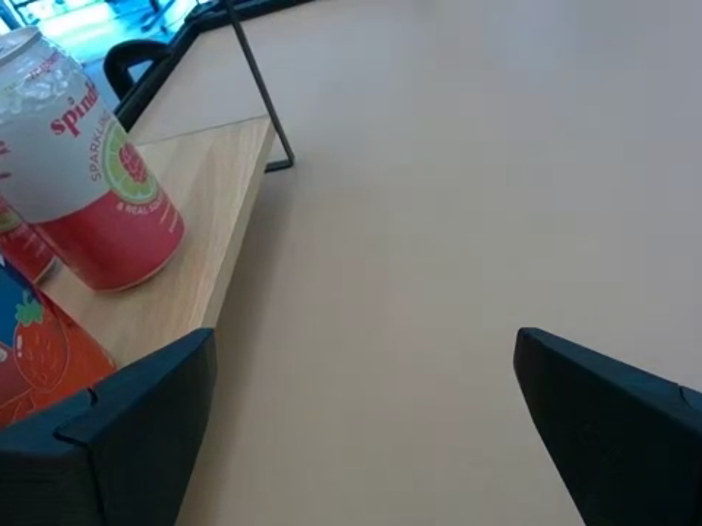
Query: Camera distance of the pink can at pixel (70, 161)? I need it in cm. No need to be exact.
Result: ~20 cm
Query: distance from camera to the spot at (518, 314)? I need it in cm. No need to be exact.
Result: ~24 cm
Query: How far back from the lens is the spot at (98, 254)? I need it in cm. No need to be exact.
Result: ~23 cm
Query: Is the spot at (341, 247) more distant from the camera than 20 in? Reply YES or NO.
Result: NO
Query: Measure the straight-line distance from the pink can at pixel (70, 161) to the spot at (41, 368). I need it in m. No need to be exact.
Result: ~0.09 m
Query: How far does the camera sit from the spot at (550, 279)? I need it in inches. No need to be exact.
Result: ~10 in
